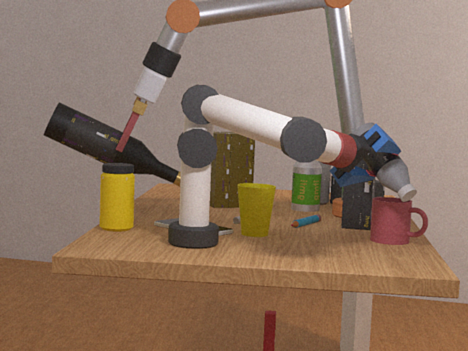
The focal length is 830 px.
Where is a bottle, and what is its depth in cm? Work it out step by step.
Location: (306, 186)
Opposite edges: (292, 185), (320, 186)
Size in the image = sqrt((320 - 292)**2 + (186 - 185)**2) = 28 px
Physical size ~ 6.1 cm
Depth = focal length * physical size / size in the image = 830 * 6.1 / 28 = 180.8 cm
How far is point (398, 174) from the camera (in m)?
1.404
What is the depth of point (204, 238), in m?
1.392
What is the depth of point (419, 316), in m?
4.426
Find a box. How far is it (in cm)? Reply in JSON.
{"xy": [230, 168], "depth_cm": 184.4}
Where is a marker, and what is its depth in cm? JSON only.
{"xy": [306, 221], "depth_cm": 165.6}
